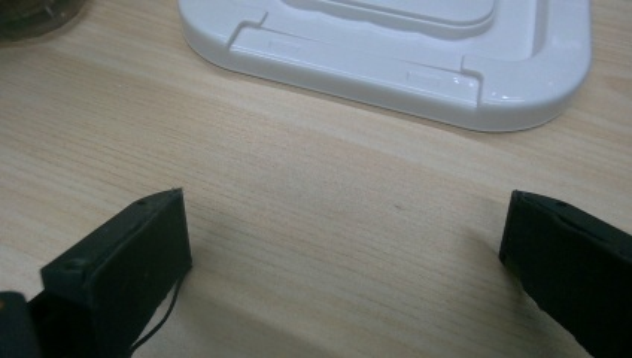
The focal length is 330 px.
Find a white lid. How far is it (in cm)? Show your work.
Position in the image: (473, 63)
Edges: (222, 65), (589, 65)
Size in the image = 589 - 222 = 367 px
True size: about 13.7 cm
Depth = focal length * true size / size in the image = 330 * 13.7 / 367 = 12.3 cm
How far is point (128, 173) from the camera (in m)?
0.109
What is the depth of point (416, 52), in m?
0.125
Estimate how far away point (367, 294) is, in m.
0.091
